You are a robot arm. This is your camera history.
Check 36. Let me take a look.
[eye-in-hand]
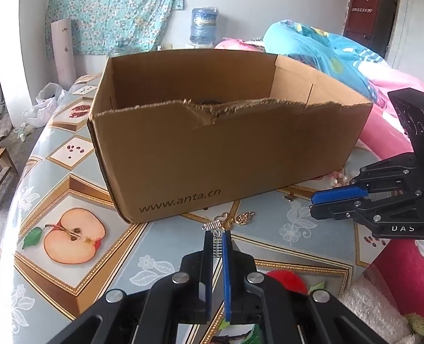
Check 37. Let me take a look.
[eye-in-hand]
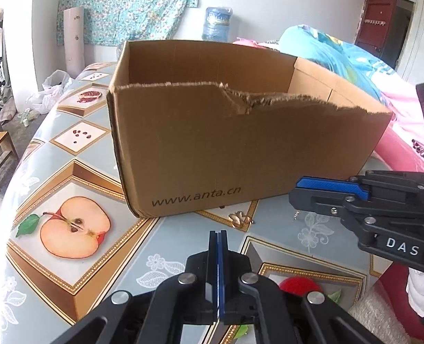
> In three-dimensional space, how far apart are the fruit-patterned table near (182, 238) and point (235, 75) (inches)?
11.1 inches.
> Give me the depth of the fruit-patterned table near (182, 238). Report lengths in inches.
6.5 inches.
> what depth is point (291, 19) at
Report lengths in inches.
72.7 inches.
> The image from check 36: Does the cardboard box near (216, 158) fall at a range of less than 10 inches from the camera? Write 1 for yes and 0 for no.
1
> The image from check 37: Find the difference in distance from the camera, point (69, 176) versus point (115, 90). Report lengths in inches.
3.9 inches.
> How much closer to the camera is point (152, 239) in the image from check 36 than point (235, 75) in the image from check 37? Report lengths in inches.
6.0 inches.
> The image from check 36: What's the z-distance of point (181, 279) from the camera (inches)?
3.0 inches.
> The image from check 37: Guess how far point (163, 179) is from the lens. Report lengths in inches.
5.8 inches.
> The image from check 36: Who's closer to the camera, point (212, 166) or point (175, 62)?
Point (212, 166).
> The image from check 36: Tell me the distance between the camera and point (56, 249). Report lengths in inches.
5.9 inches.
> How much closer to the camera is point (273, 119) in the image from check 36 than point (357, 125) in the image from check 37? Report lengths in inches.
0.9 inches.
